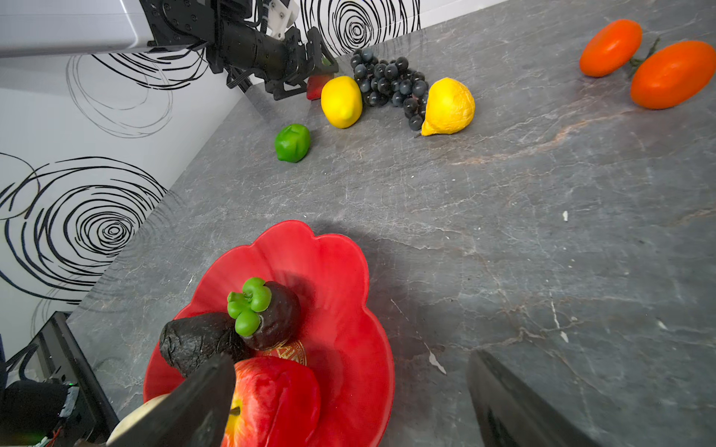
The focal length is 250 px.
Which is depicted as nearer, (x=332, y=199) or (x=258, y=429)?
(x=258, y=429)

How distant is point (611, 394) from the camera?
143 mm

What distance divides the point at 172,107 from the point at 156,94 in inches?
1.65

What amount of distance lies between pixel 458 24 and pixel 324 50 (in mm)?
233

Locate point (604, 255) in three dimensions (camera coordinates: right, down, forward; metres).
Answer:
(0.181, 0.022, 0.177)

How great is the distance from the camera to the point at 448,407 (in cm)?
17.2

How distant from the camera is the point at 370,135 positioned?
14.72 inches

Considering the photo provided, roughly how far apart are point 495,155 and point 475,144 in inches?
1.07

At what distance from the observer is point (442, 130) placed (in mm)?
288

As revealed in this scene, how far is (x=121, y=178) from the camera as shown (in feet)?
1.99

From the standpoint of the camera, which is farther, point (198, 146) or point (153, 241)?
point (198, 146)

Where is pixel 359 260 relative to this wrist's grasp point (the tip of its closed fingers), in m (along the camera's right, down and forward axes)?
(0.009, -0.021, 0.112)

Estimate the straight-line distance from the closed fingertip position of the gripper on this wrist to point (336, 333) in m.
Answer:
0.15

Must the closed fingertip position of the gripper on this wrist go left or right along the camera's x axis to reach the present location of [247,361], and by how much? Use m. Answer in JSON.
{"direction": "left", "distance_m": 0.075}

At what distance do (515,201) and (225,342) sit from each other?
0.29m

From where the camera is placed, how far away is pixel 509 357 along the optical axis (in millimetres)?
171

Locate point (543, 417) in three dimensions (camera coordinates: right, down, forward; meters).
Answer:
(0.048, 0.045, 0.062)

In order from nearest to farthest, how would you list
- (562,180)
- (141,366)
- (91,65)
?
(562,180)
(141,366)
(91,65)

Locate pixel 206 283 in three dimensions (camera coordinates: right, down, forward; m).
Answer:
(-0.164, 0.066, 0.286)

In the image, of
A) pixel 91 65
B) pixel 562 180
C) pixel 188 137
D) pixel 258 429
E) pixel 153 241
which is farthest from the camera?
pixel 188 137

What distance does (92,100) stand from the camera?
0.56 metres

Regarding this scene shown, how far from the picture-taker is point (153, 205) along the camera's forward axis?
66.3cm

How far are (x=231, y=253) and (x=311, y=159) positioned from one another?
0.631 feet

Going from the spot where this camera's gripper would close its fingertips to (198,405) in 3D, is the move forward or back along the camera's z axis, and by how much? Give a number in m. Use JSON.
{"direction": "back", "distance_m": 0.021}

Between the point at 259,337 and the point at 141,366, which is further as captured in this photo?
the point at 141,366

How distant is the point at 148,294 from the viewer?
42.0 cm

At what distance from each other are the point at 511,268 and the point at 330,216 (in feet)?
0.66
